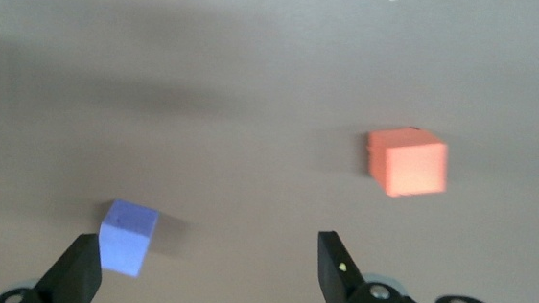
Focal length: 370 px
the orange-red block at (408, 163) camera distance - 41 cm
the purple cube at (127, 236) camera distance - 44 cm
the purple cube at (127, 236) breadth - 6 cm
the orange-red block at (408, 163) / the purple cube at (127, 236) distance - 33 cm
